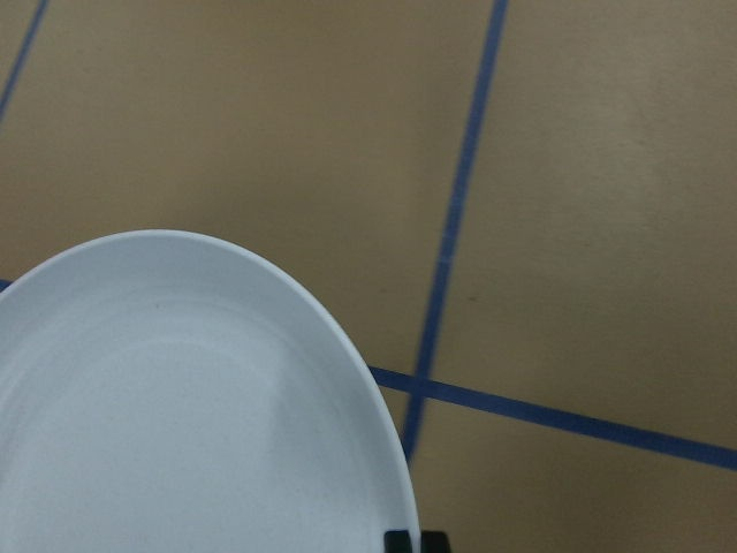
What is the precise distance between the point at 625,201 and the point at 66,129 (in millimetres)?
416

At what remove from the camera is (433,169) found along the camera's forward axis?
0.34 metres

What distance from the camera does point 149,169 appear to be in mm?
396

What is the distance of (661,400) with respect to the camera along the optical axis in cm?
28.0

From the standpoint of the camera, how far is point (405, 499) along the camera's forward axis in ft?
0.57

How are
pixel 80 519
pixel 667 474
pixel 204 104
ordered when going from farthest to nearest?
pixel 204 104
pixel 667 474
pixel 80 519

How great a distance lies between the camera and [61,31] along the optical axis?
45.6 cm

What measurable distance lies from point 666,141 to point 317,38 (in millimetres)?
244

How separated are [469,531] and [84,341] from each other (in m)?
0.21

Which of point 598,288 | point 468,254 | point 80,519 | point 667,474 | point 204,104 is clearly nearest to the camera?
point 80,519

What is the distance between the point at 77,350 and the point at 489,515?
0.22 metres

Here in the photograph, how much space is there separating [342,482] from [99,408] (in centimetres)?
10.0

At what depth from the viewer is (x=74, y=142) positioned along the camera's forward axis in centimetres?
42.1

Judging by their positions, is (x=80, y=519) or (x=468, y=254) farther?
(x=468, y=254)

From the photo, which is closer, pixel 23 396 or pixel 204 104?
pixel 23 396

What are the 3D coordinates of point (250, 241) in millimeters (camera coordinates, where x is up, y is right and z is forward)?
(23, -81, 361)

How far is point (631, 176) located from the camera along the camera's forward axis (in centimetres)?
31.2

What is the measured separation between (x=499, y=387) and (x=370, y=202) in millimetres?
141

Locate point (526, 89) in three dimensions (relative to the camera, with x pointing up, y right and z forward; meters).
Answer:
(0.119, 0.100, 0.341)

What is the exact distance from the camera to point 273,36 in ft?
1.31

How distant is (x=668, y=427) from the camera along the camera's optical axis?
10.86 inches

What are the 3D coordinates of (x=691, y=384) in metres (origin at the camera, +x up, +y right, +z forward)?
(-0.057, 0.168, 0.278)

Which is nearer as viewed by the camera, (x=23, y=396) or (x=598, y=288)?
(x=23, y=396)
